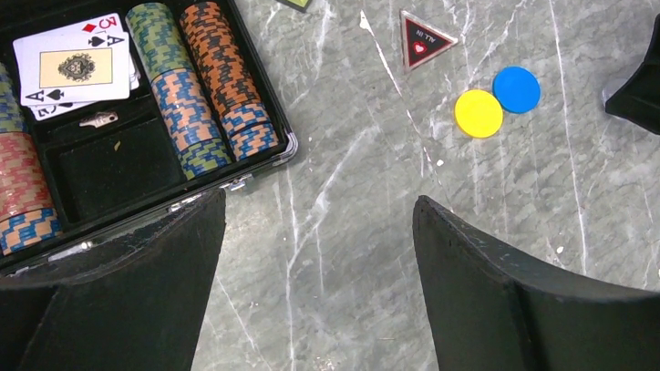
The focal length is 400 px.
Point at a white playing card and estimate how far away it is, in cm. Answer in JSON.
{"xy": [73, 65], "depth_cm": 34.0}
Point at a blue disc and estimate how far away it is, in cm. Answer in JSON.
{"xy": [516, 86], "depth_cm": 40.4}
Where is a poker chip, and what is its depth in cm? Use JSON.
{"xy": [256, 139], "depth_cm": 32.3}
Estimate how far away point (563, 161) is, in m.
0.40
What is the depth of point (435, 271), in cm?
11.4
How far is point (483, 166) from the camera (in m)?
0.39
